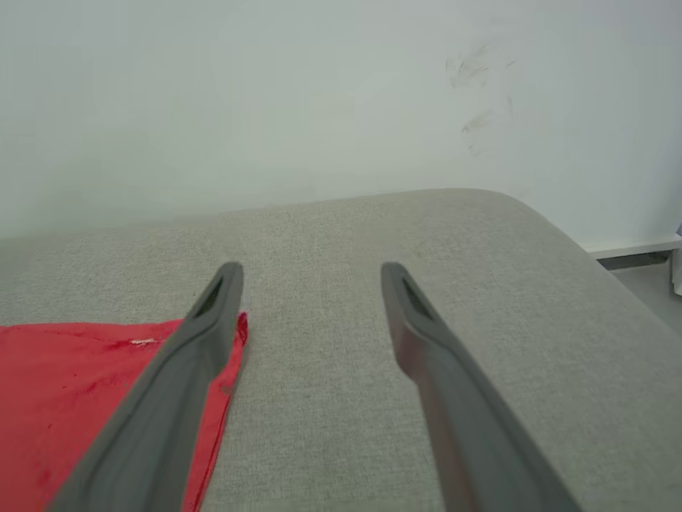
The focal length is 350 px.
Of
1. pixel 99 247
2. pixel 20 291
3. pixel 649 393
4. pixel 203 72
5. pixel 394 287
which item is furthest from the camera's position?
pixel 203 72

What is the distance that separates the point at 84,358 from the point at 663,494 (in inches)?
13.96

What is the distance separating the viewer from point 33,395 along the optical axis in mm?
208

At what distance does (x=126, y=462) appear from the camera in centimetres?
5.1

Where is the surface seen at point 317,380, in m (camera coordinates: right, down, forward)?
(-0.016, 0.080, 0.223)

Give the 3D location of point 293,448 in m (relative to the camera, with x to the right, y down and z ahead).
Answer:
(-0.027, 0.107, 0.191)

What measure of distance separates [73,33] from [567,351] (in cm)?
64.5

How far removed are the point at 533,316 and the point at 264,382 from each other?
20.3 centimetres

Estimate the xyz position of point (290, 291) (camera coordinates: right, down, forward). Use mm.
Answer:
(-43, 29, 287)

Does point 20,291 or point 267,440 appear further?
point 20,291

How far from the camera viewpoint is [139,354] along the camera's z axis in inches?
9.10

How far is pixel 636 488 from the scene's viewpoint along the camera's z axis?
18.2 centimetres

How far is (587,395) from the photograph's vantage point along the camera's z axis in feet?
0.731

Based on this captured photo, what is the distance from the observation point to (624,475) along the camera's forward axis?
0.187 m

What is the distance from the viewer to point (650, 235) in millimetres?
781

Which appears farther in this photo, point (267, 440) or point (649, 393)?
point (649, 393)

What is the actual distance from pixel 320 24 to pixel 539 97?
1.184 feet

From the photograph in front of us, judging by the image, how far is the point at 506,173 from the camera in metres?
0.638

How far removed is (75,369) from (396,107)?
520 millimetres

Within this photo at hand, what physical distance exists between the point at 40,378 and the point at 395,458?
0.240m

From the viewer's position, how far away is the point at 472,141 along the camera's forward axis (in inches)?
23.38

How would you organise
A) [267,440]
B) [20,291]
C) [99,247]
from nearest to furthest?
1. [267,440]
2. [20,291]
3. [99,247]

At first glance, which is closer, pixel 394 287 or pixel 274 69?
pixel 394 287
